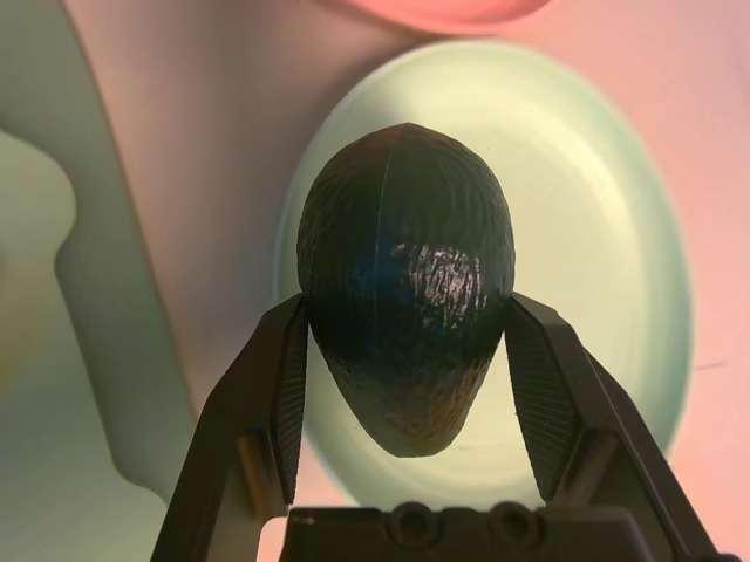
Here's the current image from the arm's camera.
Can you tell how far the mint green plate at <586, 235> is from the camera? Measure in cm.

Depth: 21.3 cm.

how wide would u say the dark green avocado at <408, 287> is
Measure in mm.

About 51 mm, judging by the image.

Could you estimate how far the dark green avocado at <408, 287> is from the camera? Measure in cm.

It's roughly 9.7 cm from the lens.

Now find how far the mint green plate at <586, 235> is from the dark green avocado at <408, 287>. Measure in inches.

Around 5.9 in.

